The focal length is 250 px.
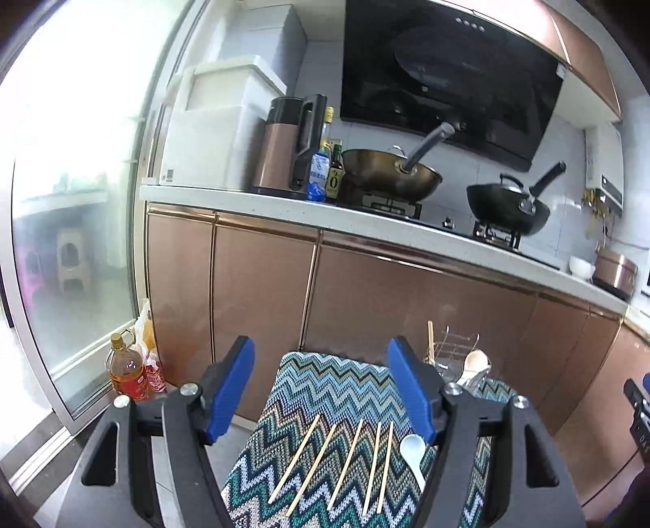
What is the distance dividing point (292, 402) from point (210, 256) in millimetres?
396

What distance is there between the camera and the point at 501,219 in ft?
2.02

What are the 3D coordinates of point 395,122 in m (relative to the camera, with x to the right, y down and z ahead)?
(0.302, -0.624, 0.861)

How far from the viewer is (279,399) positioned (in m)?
0.40

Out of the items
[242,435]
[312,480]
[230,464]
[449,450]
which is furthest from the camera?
[242,435]

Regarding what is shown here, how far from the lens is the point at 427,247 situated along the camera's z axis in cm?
47.3

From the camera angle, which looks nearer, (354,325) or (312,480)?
(312,480)

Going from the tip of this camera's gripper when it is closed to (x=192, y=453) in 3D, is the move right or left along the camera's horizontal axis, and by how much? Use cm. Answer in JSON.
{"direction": "left", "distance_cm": 3.4}

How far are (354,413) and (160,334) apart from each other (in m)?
0.68

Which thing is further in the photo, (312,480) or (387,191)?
(387,191)

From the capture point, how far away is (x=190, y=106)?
19.59 inches

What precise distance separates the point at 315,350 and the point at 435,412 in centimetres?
55.4

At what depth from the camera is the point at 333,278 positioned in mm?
537

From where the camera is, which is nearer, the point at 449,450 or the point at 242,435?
the point at 449,450

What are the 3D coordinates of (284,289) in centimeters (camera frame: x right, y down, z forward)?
(-8.6, 3.7, 56.7)

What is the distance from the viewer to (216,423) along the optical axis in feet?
0.21

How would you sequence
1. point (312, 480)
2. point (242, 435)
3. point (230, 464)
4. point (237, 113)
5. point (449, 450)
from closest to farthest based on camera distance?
1. point (449, 450)
2. point (312, 480)
3. point (237, 113)
4. point (230, 464)
5. point (242, 435)

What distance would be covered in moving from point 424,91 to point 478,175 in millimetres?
443

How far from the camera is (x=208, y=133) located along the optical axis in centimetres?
49.8

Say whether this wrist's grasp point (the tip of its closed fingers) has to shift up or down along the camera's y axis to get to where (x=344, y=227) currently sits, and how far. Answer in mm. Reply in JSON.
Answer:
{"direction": "up", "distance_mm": 127}

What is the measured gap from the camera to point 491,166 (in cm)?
86.3

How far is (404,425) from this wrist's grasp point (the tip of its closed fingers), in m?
0.39

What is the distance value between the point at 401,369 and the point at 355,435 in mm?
353

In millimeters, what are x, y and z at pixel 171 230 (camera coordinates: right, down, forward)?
(-410, -118, 585)

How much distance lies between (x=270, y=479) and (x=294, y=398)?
0.566 feet

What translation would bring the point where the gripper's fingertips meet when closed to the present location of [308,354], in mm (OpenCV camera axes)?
(-30, 157, 440)

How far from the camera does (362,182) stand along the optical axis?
705 mm
